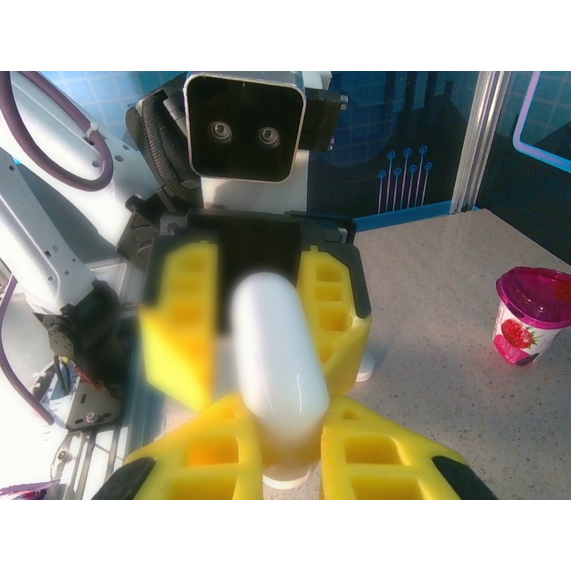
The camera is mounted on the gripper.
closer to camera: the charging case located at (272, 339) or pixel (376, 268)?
the charging case located at (272, 339)
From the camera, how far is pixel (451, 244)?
69.1 cm
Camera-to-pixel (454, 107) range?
71.5 cm
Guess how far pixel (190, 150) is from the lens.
13.6 cm
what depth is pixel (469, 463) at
37.5 cm
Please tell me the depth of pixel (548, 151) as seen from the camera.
61.9 cm
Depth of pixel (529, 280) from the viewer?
42.9 cm
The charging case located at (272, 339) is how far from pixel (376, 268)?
59.2 cm
